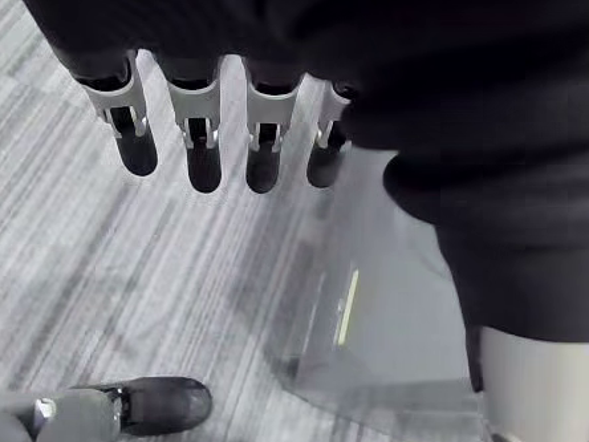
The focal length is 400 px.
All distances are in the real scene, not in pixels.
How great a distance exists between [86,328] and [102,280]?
6.5 centimetres

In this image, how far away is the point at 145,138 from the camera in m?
0.17

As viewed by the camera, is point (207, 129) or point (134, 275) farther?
point (134, 275)

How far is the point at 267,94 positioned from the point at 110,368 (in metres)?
0.49

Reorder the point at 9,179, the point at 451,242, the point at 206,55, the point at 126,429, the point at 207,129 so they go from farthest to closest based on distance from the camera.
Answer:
the point at 9,179, the point at 126,429, the point at 207,129, the point at 206,55, the point at 451,242

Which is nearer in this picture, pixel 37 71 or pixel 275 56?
pixel 275 56

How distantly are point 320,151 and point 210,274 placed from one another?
45.6 cm

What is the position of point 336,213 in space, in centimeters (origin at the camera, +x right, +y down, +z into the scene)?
(6.9, -1.3, 67.0)

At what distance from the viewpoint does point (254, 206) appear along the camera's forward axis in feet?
2.08

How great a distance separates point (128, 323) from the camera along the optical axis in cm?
51.9

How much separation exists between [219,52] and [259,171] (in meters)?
0.09

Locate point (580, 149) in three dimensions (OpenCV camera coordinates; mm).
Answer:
(31, -8, 45)

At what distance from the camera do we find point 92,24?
0.07 meters

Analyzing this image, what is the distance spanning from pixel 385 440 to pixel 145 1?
1.991ft

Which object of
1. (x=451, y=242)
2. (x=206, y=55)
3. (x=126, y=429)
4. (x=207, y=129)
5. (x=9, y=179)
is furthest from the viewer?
(x=9, y=179)

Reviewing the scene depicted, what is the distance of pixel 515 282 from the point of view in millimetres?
58

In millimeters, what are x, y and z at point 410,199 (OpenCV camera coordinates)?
(18, -3, 64)

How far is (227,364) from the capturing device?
0.53 metres

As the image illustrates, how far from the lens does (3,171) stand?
55.8cm

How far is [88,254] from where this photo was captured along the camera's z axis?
0.54 m

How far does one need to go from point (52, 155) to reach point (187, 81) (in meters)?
0.57

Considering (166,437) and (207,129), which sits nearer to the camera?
(207,129)

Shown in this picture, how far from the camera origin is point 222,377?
1.712 ft
